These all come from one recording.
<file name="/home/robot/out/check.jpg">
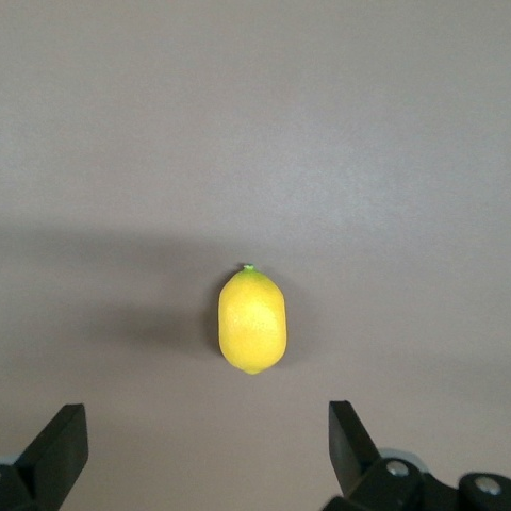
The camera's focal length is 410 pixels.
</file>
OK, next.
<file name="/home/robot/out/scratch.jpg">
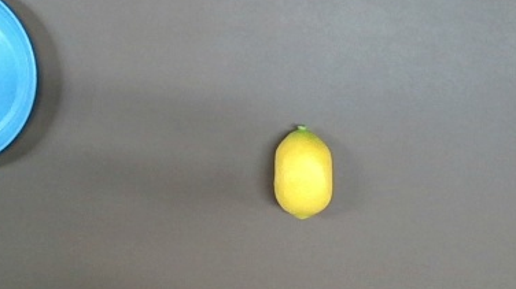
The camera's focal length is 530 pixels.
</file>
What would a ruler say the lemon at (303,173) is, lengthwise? 9.3 cm
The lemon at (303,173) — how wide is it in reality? 5.8 cm
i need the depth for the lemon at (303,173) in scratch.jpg 51.1 cm
